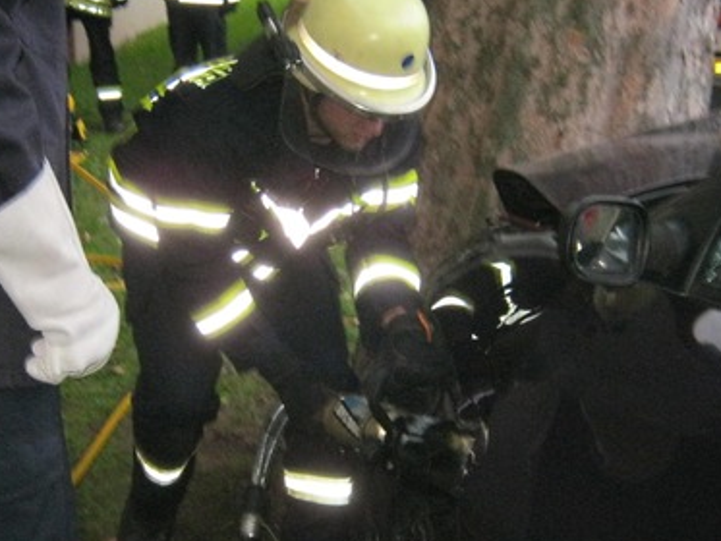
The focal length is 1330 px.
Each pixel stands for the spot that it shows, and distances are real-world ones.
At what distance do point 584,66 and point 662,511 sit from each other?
2158 mm

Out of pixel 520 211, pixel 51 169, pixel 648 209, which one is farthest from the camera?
pixel 520 211

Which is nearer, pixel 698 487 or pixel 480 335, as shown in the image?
pixel 698 487

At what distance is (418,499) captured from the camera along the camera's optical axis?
288 cm

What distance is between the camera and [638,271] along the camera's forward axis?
2.31m

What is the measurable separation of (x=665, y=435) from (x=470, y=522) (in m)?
0.56

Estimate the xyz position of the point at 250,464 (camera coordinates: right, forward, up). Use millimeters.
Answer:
(-356, 4287, -628)

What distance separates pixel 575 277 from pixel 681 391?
41 centimetres

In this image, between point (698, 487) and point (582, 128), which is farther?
point (582, 128)

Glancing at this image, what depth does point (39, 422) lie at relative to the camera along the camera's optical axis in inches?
79.7

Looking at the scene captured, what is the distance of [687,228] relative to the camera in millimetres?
2356

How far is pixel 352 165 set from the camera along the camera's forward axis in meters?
2.94

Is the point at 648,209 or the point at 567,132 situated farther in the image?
the point at 567,132

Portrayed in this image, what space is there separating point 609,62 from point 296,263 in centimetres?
126

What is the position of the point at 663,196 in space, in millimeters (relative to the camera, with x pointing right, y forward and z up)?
(627, 2799, 153)

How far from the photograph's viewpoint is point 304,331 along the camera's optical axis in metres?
3.37

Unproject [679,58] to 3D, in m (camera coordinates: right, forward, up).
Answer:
(0.97, 4.11, 0.64)

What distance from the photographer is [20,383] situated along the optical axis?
1955mm

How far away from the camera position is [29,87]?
1935 mm

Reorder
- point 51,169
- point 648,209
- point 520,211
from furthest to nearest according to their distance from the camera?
point 520,211, point 648,209, point 51,169

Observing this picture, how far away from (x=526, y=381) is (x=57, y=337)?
103 centimetres

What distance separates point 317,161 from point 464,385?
1.90ft

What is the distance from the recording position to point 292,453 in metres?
3.27
